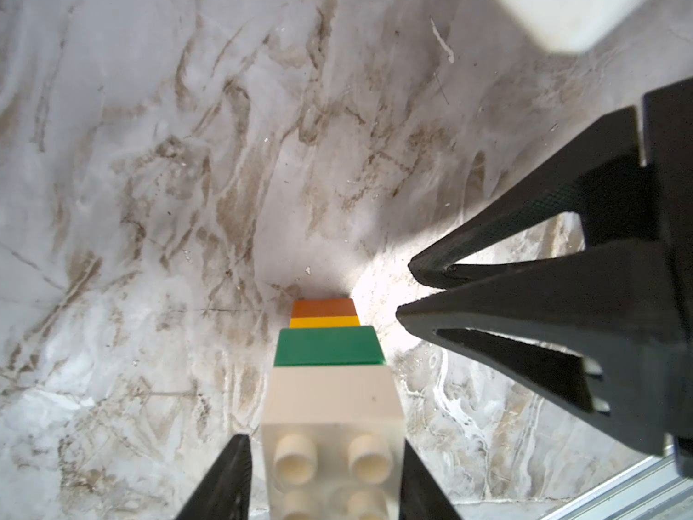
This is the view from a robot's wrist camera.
Q1. the depth at the point at (101, 124)?
A1. approximately 0.124m

Q2. How far from the camera would you say the point at (522, 27) is?
A2. approximately 0.146m

Q3. How far away from the viewer does the point at (246, 44) sit?
A3. approximately 0.127m

Q4. How much more depth does the point at (627, 491) have than the point at (81, 58)?
A4. approximately 0.141m

Q5. Which is farther away in this picture, the point at (597, 467) or the point at (421, 90)?
A5. the point at (597, 467)

Q6. Say how far the point at (81, 58) is from the point at (597, 467).
A6. approximately 0.386m

Q7. I want to know how far the point at (421, 90) is from the point at (246, 44).
A7. approximately 0.077m

